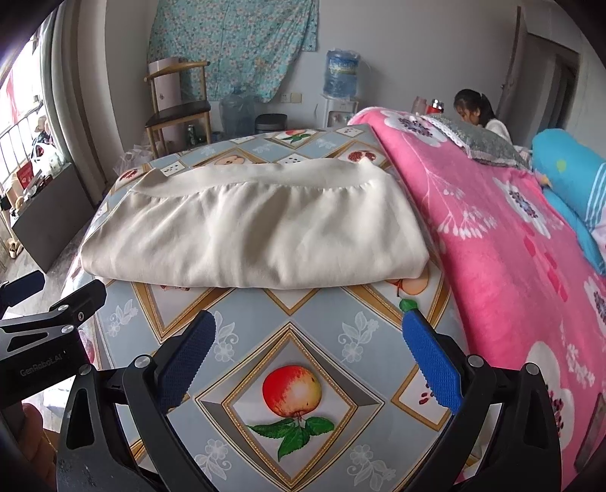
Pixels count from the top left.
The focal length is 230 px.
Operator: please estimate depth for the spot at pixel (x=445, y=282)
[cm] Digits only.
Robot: 27.8
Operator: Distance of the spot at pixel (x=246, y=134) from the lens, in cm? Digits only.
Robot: 164.3
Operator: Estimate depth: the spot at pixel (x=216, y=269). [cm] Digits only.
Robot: 24.3
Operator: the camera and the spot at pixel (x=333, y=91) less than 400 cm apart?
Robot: yep
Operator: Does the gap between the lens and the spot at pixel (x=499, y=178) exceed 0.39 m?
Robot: yep
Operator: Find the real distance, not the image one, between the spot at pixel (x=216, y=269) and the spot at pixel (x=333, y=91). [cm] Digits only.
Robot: 176.8
